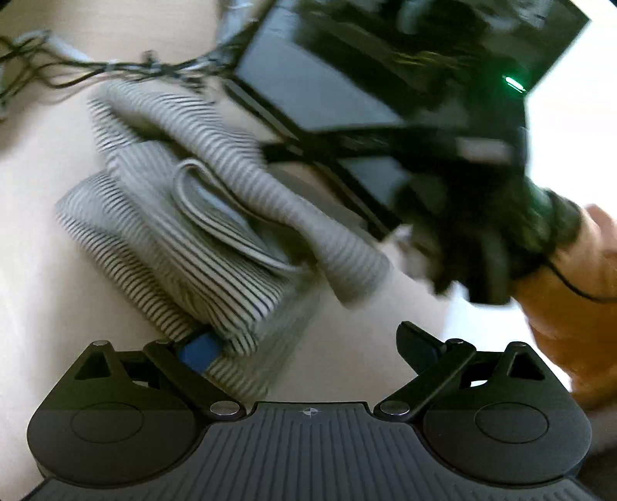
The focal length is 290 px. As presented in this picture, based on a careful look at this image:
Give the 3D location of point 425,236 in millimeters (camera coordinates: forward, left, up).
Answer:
(170, -71, 11)

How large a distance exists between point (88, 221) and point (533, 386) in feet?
0.751

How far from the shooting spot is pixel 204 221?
0.421 ft

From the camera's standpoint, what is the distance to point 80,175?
0.173m

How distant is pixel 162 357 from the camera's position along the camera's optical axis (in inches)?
3.15

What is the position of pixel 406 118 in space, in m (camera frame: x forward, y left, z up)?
(0.289, -0.107, 0.155)

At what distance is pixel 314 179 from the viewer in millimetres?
367

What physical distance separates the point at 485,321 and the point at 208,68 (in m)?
0.630

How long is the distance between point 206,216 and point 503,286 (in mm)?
181

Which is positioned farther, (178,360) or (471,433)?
(178,360)

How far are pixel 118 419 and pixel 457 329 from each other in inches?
15.53

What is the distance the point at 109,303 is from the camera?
0.138m

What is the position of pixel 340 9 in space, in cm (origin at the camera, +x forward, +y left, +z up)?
(27.3, -3.7, 32.1)

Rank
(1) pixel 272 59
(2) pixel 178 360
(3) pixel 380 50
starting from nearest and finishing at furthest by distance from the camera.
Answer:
(2) pixel 178 360 < (3) pixel 380 50 < (1) pixel 272 59

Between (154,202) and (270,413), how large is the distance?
0.386 ft

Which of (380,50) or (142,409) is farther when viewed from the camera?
(380,50)

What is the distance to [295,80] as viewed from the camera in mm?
341

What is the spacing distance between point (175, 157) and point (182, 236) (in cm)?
4.7

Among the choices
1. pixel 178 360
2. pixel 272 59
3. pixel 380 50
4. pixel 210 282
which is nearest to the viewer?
pixel 178 360

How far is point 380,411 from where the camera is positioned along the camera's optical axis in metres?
0.061

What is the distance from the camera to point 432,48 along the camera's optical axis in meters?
0.245

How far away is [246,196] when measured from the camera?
128mm
